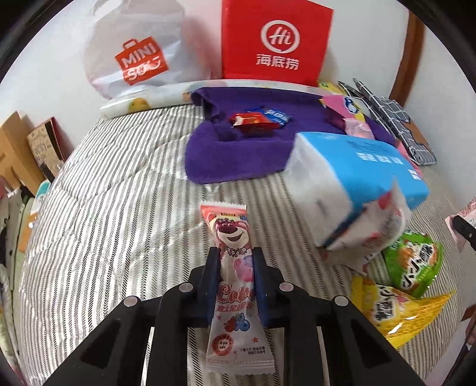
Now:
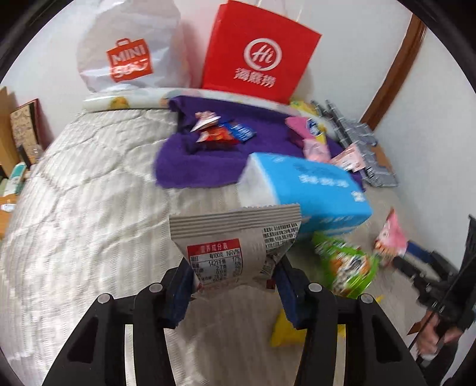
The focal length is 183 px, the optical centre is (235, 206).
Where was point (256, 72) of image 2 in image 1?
[277, 56]
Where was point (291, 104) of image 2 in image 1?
[320, 86]
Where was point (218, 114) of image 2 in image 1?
[247, 101]
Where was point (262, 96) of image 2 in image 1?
[288, 80]
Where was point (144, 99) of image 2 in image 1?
[164, 97]
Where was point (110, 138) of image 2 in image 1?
[132, 140]
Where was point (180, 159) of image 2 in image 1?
[214, 147]
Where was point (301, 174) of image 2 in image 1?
[357, 151]
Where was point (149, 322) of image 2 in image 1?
on the gripper
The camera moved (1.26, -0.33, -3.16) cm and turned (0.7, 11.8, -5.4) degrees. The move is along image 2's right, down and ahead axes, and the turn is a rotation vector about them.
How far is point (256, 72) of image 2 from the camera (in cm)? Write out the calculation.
Same point in image 1: (277, 56)
Lens distortion: too large to triangulate
Depth: about 33.5 cm
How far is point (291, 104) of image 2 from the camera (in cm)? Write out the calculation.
Same point in image 1: (320, 86)
Lens distortion: too large to triangulate
Depth: about 42.7 cm
